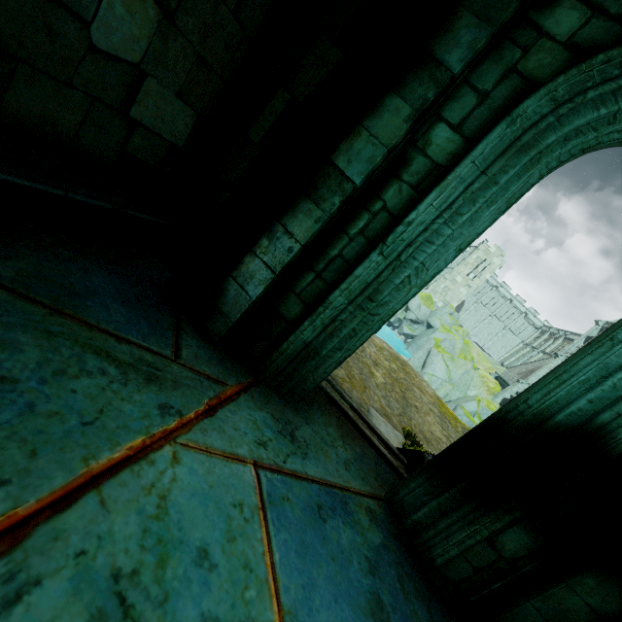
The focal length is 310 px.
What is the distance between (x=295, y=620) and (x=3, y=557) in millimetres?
1411

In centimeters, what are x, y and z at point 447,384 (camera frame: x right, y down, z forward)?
(1467, 788, 3341)

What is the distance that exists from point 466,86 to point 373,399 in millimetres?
7011

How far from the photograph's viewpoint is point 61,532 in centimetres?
128

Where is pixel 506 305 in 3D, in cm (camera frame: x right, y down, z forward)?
(3934, -107, 6247)

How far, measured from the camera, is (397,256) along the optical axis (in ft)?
8.86

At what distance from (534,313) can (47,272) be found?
7834 centimetres

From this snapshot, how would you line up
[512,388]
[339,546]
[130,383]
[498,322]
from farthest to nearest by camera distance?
[498,322]
[512,388]
[339,546]
[130,383]

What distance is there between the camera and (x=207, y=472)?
77.0 inches

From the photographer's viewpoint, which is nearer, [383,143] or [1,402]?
[1,402]

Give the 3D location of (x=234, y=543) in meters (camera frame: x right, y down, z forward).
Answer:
(-0.43, 1.31, 1.75)

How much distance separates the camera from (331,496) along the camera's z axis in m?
2.64

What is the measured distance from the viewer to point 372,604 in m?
2.12

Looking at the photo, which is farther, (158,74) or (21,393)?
(158,74)

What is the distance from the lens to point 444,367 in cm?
3375

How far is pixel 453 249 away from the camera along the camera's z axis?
2.77 metres

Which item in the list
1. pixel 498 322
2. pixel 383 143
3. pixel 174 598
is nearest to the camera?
pixel 174 598

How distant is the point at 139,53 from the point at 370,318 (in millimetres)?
3114

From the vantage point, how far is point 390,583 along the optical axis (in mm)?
2379

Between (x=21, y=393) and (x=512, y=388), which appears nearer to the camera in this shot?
(x=21, y=393)

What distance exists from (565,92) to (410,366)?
14681 mm

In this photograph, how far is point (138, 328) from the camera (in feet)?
8.07

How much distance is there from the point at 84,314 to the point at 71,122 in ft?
5.82
